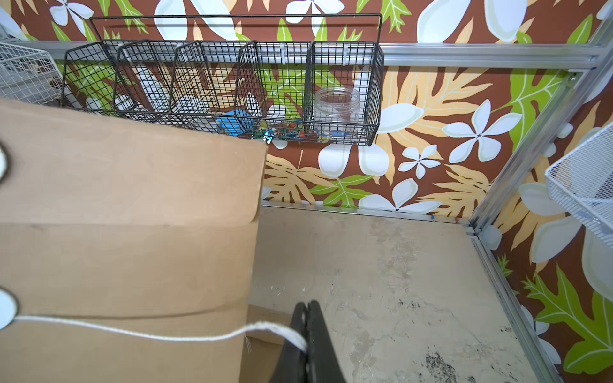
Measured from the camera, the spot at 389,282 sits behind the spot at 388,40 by 8.5 cm.
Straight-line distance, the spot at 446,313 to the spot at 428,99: 41.2 cm.
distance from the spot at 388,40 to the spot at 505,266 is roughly 57.8 cm
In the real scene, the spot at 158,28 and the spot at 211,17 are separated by 12.1 cm, point to point.
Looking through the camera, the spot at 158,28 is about 43.5 cm away.
